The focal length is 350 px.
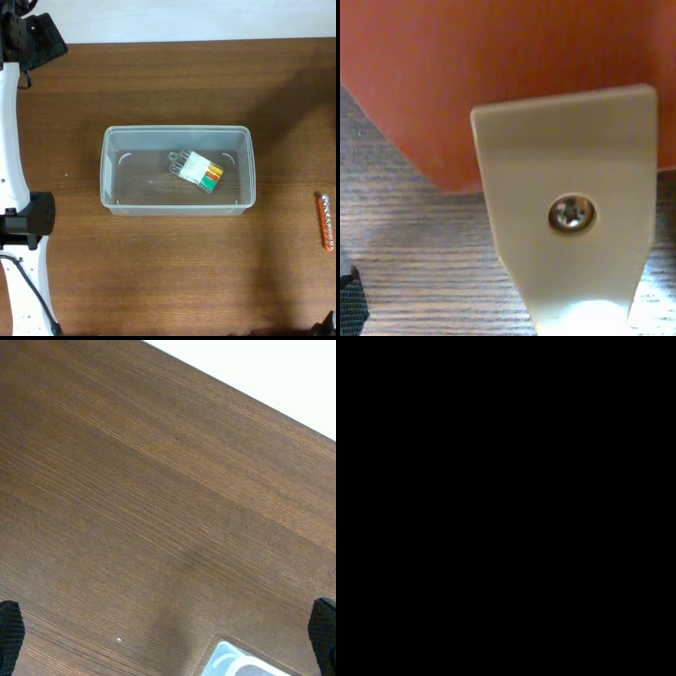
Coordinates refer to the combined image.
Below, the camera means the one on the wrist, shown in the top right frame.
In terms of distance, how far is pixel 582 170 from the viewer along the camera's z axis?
67 millimetres

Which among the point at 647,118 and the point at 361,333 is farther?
the point at 361,333

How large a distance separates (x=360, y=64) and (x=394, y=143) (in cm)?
1.6

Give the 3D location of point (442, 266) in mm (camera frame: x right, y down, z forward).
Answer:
(-18, 27, 97)

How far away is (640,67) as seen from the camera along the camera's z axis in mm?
60

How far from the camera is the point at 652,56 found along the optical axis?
0.195ft

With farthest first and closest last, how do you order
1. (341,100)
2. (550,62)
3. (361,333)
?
(361,333), (341,100), (550,62)

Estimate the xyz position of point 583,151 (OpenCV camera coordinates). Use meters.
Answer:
(0.015, -0.003, 0.065)

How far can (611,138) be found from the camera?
0.064 metres

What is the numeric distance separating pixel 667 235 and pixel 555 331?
3.8cm

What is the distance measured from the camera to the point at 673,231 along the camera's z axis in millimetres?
88

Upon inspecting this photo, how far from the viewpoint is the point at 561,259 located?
7.4cm

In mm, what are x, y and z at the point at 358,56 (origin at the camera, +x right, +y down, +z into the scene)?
(-27, -20, 64)

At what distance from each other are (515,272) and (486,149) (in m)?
0.029

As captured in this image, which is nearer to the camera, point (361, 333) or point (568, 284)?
point (568, 284)

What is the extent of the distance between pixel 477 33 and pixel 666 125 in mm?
39

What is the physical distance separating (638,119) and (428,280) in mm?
71

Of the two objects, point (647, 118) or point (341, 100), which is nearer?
point (647, 118)

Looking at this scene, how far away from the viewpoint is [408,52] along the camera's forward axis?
63 millimetres

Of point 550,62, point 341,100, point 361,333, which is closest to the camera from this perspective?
point 550,62

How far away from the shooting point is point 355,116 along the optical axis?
0.084m

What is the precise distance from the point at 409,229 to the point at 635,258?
57mm

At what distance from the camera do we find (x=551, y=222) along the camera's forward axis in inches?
2.84
